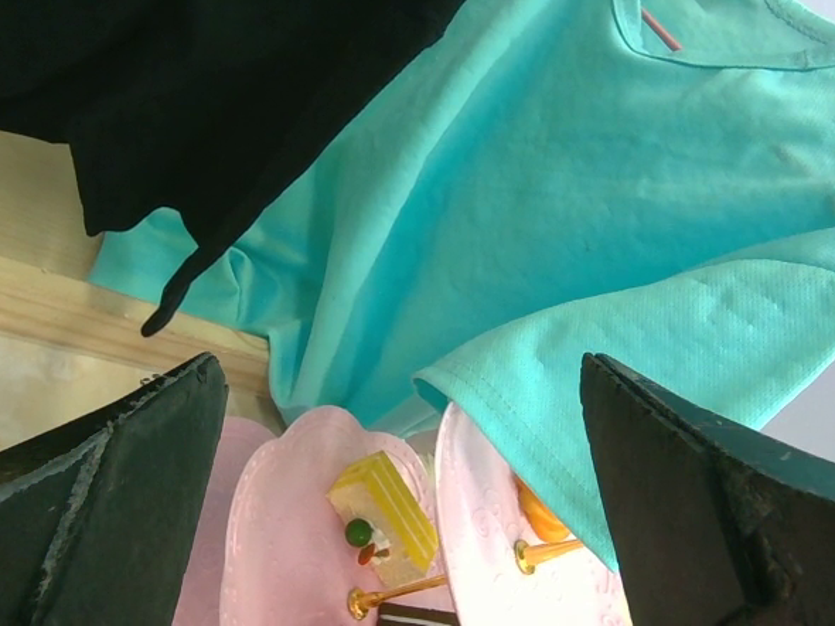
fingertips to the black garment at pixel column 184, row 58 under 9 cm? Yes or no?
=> No.
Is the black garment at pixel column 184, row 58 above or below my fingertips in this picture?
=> Above.
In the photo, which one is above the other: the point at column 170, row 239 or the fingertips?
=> The point at column 170, row 239.
